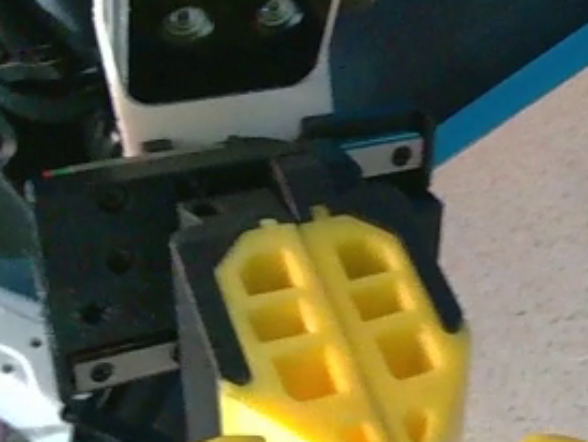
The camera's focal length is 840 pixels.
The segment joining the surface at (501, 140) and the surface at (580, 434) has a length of thirty centimetres.
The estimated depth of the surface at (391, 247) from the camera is seventeen centimetres.
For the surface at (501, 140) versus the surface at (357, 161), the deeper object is the surface at (501, 140).
